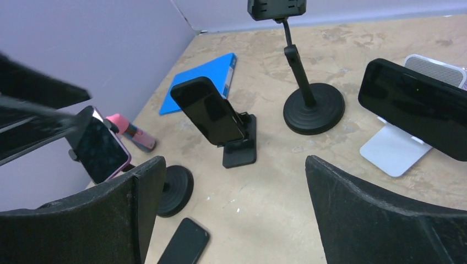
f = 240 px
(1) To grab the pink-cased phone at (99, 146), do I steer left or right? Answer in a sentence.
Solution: Pretty sure it's left.
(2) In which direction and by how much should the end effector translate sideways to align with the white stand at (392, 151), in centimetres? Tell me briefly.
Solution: From here, 22.6 cm right.
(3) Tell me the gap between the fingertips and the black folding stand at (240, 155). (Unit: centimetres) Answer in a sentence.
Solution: That's about 32.0 cm.
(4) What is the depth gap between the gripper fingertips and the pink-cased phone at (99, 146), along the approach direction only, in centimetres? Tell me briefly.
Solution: Around 15.1 cm to go.
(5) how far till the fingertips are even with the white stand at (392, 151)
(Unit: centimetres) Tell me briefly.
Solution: 11.6 cm ahead.
